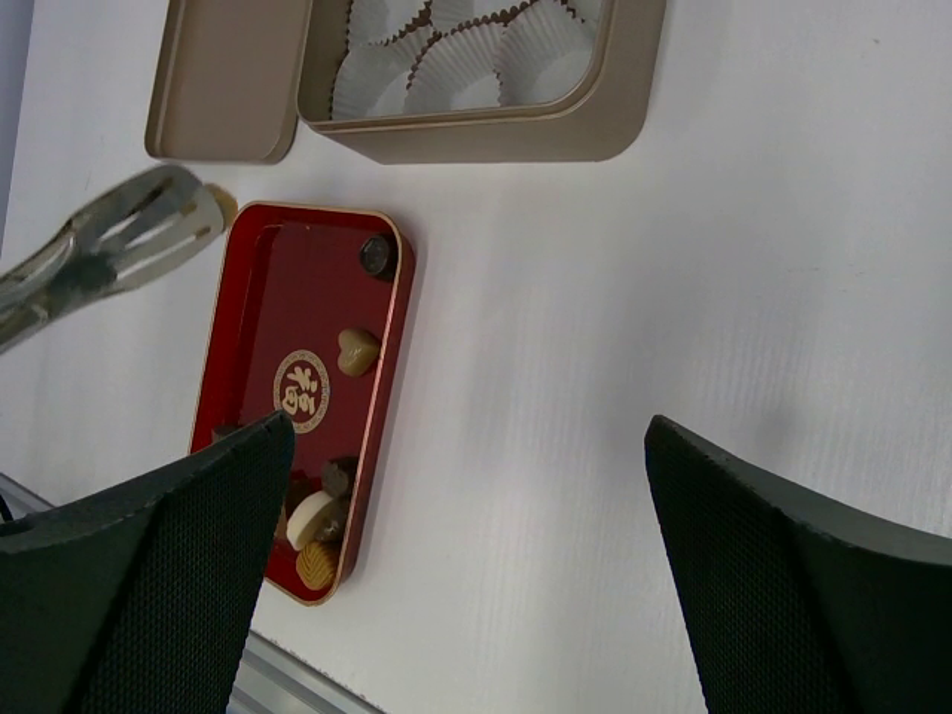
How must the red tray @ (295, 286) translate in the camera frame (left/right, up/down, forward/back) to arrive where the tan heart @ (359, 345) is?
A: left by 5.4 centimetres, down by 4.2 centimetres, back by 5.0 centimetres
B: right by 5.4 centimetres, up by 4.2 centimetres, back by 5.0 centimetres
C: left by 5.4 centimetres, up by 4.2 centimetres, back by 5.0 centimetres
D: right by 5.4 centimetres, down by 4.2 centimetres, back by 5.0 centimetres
D: right by 5.4 centimetres, down by 4.2 centimetres, back by 5.0 centimetres
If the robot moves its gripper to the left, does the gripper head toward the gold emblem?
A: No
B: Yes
B: Yes
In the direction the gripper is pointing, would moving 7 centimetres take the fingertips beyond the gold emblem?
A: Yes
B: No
B: No
